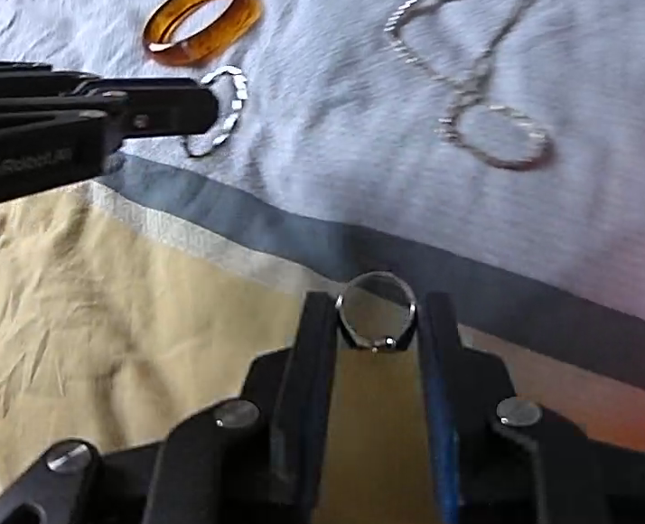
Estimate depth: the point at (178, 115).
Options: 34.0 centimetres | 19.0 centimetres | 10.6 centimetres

19.0 centimetres

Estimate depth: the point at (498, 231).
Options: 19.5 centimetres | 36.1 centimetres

19.5 centimetres

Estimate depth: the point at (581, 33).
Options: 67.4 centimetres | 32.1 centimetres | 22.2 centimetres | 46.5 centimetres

22.2 centimetres

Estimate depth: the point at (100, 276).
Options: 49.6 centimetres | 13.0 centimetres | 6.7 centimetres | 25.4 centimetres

25.4 centimetres

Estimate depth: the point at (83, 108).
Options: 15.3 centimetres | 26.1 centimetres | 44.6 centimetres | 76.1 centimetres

15.3 centimetres

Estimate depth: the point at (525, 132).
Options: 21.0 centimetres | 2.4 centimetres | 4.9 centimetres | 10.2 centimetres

21.0 centimetres

